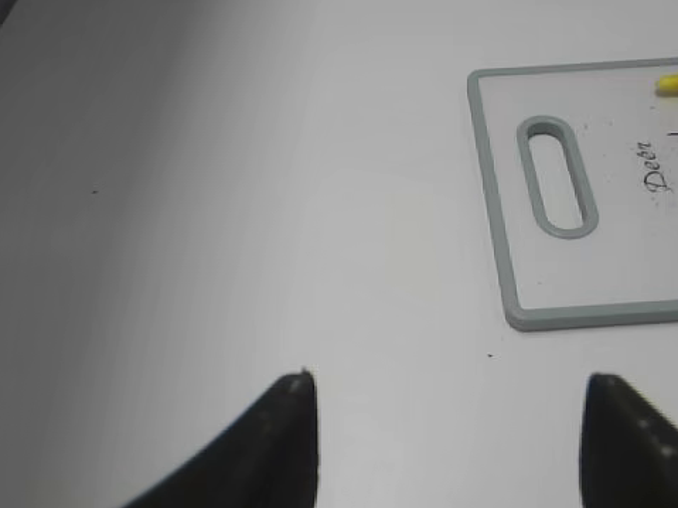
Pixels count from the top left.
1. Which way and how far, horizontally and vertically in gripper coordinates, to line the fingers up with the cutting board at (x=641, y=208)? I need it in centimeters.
12.5 centimeters to the right / 6.2 centimeters down
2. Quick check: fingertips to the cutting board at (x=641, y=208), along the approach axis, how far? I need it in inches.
About 12.5 inches
